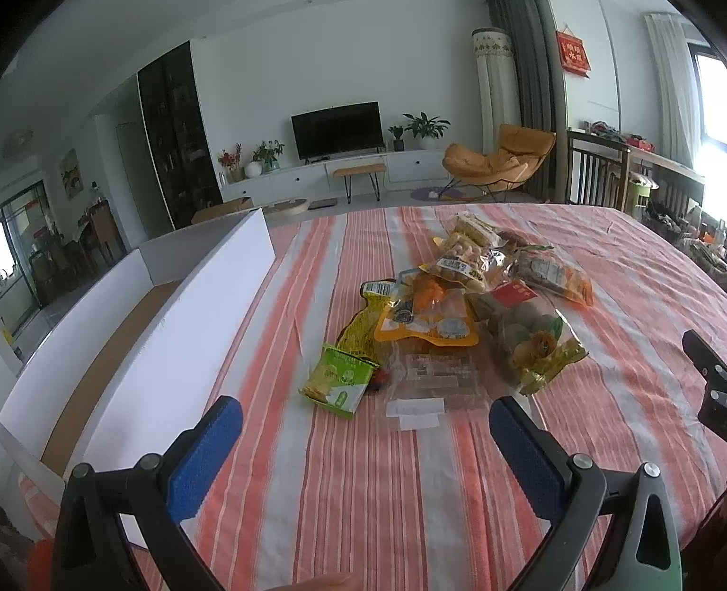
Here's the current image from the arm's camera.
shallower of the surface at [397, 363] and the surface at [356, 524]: the surface at [356, 524]
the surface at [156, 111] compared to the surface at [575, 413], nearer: the surface at [575, 413]
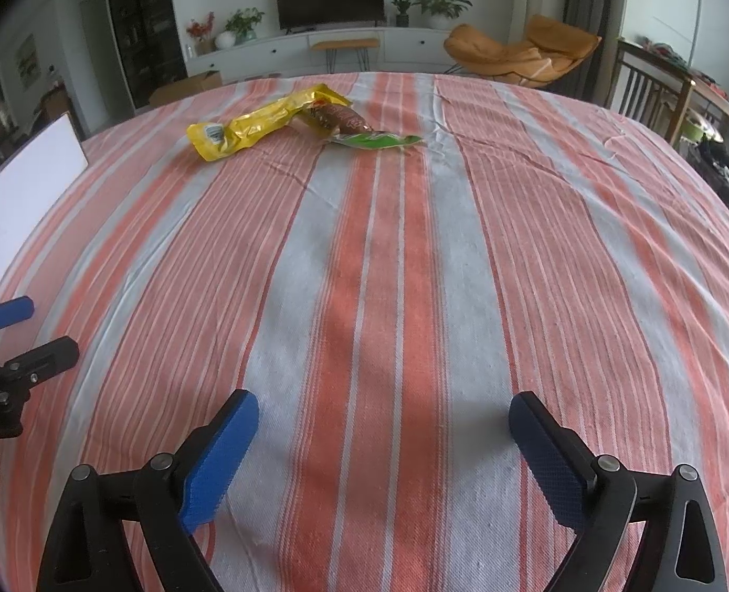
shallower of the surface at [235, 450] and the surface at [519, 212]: the surface at [235, 450]
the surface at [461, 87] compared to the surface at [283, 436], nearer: the surface at [283, 436]
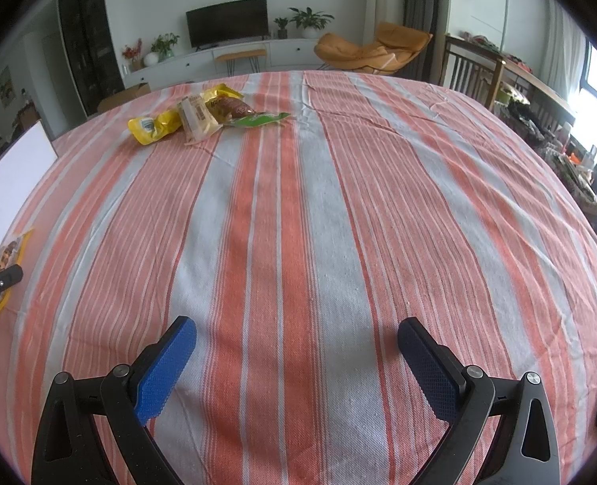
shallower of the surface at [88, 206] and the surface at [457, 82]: the surface at [88, 206]
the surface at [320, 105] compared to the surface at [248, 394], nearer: the surface at [248, 394]
